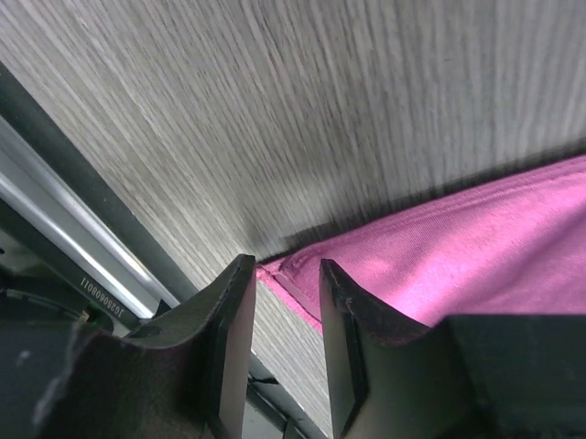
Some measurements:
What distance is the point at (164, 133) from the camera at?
About 12 cm
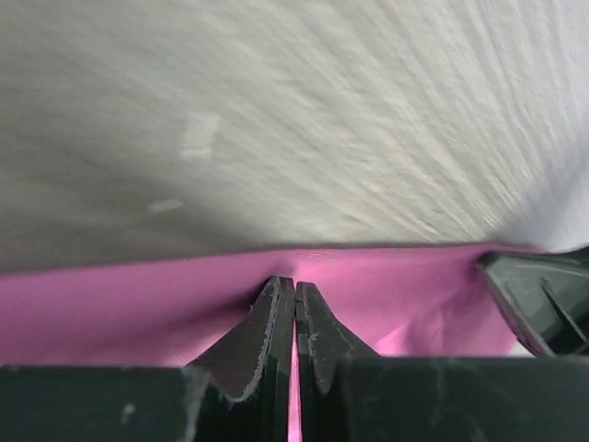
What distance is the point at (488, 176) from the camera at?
About 24 cm
